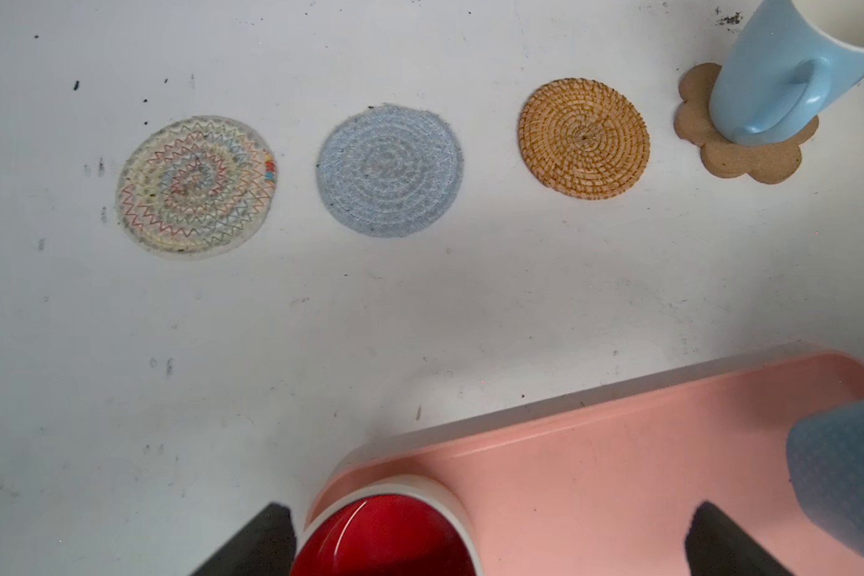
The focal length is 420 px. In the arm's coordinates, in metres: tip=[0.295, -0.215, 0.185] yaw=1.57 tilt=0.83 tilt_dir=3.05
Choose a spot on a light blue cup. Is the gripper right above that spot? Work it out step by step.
Light blue cup: at (798, 62)
Going straight down, the gripper lands at: (456, 477)
Gap right in the picture ~ 0.204 m
Gap up in the picture ~ 0.227 m
Picture right, in the arm's axes = (cos(yaw), sin(yaw)) = (cos(1.57), sin(1.57)) = (0.001, 1.000)
Picture up, in the arm's axes = (-sin(yaw), cos(yaw)) = (-1.000, 0.001)
Move = gap right * picture right + gap up * picture up = 0.204 * (0.001, 1.000) + 0.227 * (-1.000, 0.001) = (-0.227, 0.204) m
Goal = tip + move = (0.295, -0.215) + (-0.227, 0.204) = (0.068, -0.011) m
Distance to move = sqrt((-0.227)**2 + 0.204**2) = 0.305 m
Lined up (within 0.02 m)? 0.305 >= 0.02, so no
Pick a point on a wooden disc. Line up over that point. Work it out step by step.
Wooden disc: at (583, 131)
Going straight down, the gripper lands at: (456, 477)
Gap right in the picture ~ 0.096 m
Gap up in the picture ~ 0.241 m
Picture right, in the arm's axes = (cos(yaw), sin(yaw)) = (cos(1.57), sin(1.57)) = (0.001, 1.000)
Picture up, in the arm's axes = (-sin(yaw), cos(yaw)) = (-1.000, 0.001)
Move = gap right * picture right + gap up * picture up = 0.096 * (0.001, 1.000) + 0.241 * (-1.000, 0.001) = (-0.241, 0.096) m
Goal = tip + move = (0.295, -0.215) + (-0.241, 0.096) = (0.054, -0.119) m
Distance to move = sqrt((-0.241)**2 + 0.096**2) = 0.259 m
Lined up already (within 0.02 m)? 0.259 >= 0.02, so no
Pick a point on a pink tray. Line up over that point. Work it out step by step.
Pink tray: at (583, 477)
Going straight down, the gripper lands at: (456, 477)
Gap right in the picture ~ 0.079 m
Gap up in the picture ~ 0.000 m
Picture right, in the arm's axes = (cos(yaw), sin(yaw)) = (cos(1.57), sin(1.57)) = (0.001, 1.000)
Picture up, in the arm's axes = (-sin(yaw), cos(yaw)) = (-1.000, 0.001)
Move = gap right * picture right + gap up * picture up = 0.079 * (0.001, 1.000) + 0.000 * (-1.000, 0.001) = (0.000, 0.079) m
Goal = tip + move = (0.295, -0.215) + (0.000, 0.079) = (0.295, -0.136) m
Distance to move = sqrt(0.000**2 + 0.079**2) = 0.079 m
Lined up already (within 0.02 m)? 0.079 >= 0.02, so no
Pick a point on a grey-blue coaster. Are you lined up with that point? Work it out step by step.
Grey-blue coaster: at (391, 165)
Going straight down, the gripper lands at: (456, 477)
Gap right in the picture ~ -0.053 m
Gap up in the picture ~ 0.201 m
Picture right, in the arm's axes = (cos(yaw), sin(yaw)) = (cos(1.57), sin(1.57)) = (0.001, 1.000)
Picture up, in the arm's axes = (-sin(yaw), cos(yaw)) = (-1.000, 0.001)
Move = gap right * picture right + gap up * picture up = -0.053 * (0.001, 1.000) + 0.201 * (-1.000, 0.001) = (-0.201, -0.053) m
Goal = tip + move = (0.295, -0.215) + (-0.201, -0.053) = (0.094, -0.268) m
Distance to move = sqrt((-0.201)**2 + (-0.053)**2) = 0.208 m
Lined up (within 0.02 m)? 0.208 >= 0.02, so no
